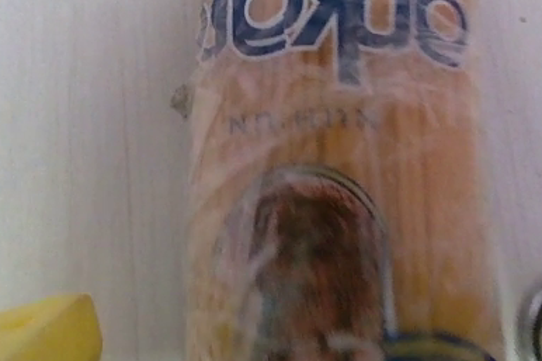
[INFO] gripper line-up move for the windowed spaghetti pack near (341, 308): 2 mm to the right and 6 mm up.
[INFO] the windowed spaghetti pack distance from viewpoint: 87 mm.
